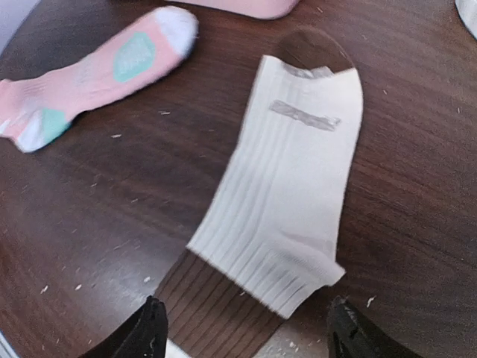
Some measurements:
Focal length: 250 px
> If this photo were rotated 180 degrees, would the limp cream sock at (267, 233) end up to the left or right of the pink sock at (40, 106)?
left
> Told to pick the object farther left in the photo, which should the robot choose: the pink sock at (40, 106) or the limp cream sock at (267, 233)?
the pink sock
